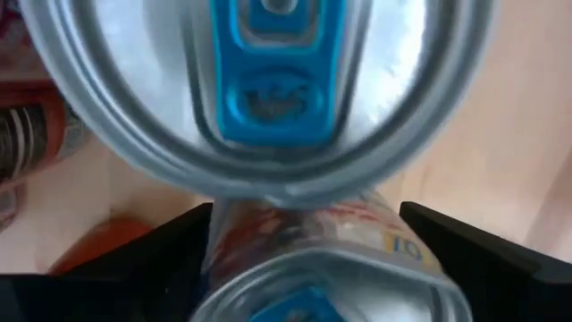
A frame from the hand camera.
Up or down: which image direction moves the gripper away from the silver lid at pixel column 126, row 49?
down

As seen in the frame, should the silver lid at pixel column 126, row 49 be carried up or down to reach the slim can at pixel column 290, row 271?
down

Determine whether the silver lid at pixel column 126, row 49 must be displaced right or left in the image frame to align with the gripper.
right

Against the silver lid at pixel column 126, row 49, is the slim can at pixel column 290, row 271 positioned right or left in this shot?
right

